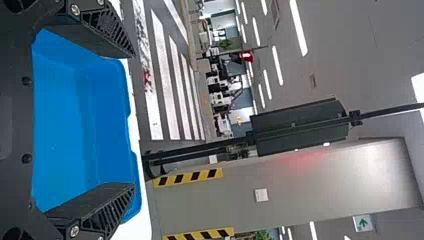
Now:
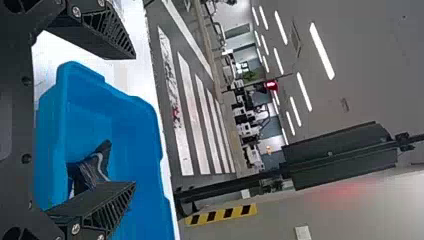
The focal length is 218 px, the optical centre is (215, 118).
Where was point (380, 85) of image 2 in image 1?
[346, 65]
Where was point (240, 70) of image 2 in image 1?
[217, 37]
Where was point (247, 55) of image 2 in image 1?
[225, 22]
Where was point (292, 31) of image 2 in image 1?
[272, 1]
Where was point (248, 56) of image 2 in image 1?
[226, 23]
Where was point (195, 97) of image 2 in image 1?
[168, 61]
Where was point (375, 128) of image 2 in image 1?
[334, 104]
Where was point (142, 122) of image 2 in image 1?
[110, 77]
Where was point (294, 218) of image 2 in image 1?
[255, 181]
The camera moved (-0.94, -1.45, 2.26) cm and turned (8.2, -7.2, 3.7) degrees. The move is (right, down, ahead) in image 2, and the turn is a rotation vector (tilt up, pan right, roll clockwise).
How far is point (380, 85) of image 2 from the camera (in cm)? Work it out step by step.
Same point in image 1: (346, 65)
Lens distortion: small
Without the rotation = (346, 65) rotated by (-8.2, 7.2, -3.7) degrees = (379, 84)
Parallax in x = 379 - 380 = -1 px, too small to triangulate
Estimated depth ≈ 286.1 cm
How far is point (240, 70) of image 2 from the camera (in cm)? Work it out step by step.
Same point in image 1: (217, 37)
Lens distortion: small
Without the rotation = (217, 37) rotated by (-8.2, 7.2, -3.7) degrees = (240, 70)
Parallax in x = 240 - 240 = 0 px, too small to triangulate
Estimated depth ≈ 812.1 cm
